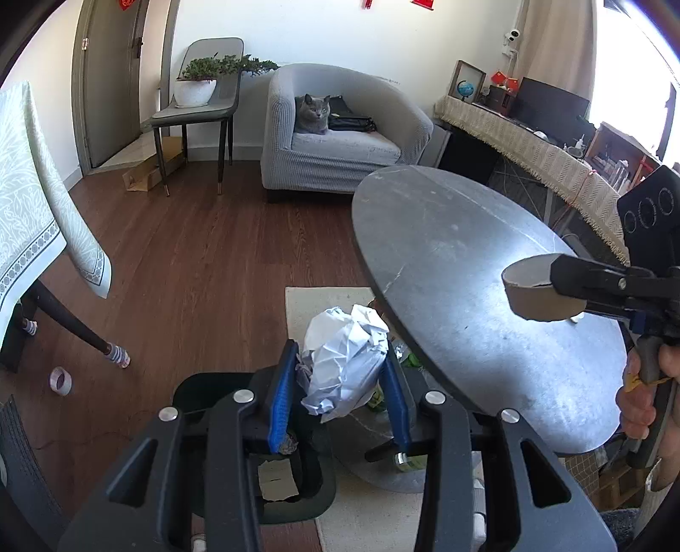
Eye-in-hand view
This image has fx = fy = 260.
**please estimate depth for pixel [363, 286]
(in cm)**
92 cm

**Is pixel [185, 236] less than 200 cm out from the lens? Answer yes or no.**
yes

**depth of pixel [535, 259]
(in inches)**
5 in

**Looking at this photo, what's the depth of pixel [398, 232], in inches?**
9 in

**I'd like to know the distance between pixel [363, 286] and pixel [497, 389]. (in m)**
0.78 m

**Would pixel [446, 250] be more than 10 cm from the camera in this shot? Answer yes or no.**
yes

